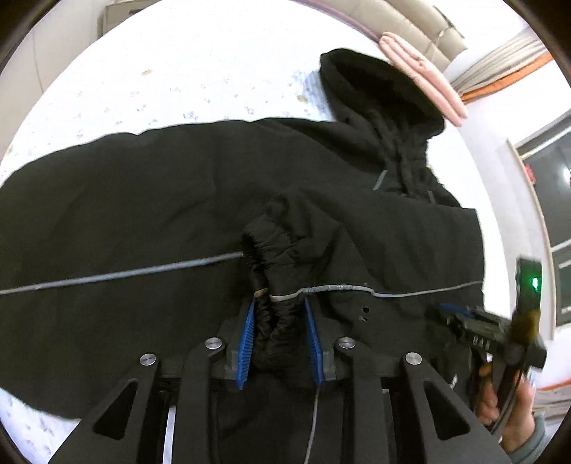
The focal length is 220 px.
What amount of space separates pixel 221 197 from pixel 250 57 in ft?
0.989

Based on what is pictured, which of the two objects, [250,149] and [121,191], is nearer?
[121,191]

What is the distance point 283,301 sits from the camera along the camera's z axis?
0.112 m

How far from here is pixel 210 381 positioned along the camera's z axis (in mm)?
60

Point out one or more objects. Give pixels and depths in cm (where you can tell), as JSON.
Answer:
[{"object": "black hooded jacket", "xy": [142, 199], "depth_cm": 12.8}, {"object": "beige headboard", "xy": [410, 25]}, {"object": "pink folded cloth", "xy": [421, 71]}, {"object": "window", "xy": [550, 213]}, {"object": "white patterned bed", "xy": [186, 71], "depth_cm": 20.8}]

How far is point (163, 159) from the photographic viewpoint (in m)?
0.143

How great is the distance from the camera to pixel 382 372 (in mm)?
65

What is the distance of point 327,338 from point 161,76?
1.061 feet

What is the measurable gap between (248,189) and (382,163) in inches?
7.45

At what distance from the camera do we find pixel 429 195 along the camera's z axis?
0.300 meters

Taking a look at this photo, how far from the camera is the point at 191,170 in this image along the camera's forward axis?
15.0cm

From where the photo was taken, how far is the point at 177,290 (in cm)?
12.0

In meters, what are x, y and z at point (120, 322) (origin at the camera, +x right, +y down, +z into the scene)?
(-0.096, 0.048, 0.100)

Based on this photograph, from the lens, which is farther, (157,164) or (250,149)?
(250,149)

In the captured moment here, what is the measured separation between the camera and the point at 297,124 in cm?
21.1

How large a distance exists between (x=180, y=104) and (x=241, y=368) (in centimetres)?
25.4

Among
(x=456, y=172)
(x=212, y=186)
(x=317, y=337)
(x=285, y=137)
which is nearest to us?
(x=317, y=337)

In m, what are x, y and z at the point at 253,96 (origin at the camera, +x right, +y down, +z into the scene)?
(-0.036, -0.189, 0.239)
